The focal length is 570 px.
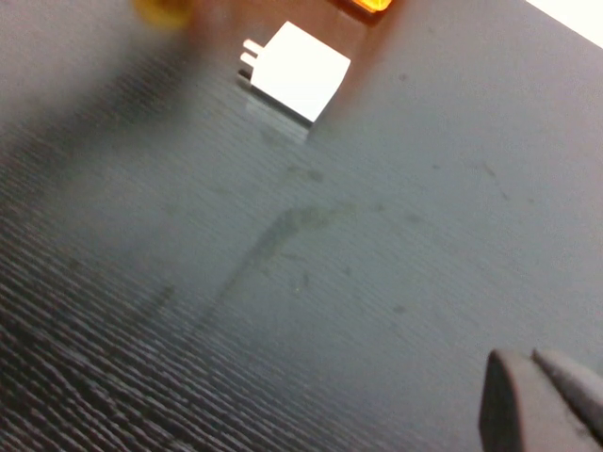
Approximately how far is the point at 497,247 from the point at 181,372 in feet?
0.78

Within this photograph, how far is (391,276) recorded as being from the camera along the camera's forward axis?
371mm

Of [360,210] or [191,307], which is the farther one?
[360,210]

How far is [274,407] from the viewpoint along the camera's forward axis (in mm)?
313

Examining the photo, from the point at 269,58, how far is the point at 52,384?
0.25 meters

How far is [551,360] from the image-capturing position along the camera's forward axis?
10.9 centimetres

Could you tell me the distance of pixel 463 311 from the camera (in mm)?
375

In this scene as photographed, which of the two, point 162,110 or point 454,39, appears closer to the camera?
point 162,110

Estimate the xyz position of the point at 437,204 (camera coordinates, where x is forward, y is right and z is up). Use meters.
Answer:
(0.410, 0.099, 0.024)

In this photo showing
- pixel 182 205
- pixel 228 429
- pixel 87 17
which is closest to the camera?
pixel 228 429

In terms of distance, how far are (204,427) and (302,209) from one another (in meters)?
0.15

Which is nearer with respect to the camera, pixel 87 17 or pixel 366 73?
pixel 87 17

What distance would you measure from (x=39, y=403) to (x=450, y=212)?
28.6cm

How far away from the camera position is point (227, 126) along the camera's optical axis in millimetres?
391

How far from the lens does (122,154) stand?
35.9 centimetres

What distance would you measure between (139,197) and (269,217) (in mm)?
81

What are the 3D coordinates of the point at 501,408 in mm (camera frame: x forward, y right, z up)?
(105, 37, -31)

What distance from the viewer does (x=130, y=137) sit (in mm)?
366

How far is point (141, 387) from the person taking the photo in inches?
11.78

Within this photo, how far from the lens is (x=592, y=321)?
40.1 cm

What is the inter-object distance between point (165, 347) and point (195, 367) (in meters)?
0.02

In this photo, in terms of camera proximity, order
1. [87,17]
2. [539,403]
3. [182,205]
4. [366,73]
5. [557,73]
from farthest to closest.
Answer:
[557,73] > [366,73] > [87,17] > [182,205] > [539,403]

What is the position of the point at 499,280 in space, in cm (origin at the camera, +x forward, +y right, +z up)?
(39.4, 13.7, -2.8)
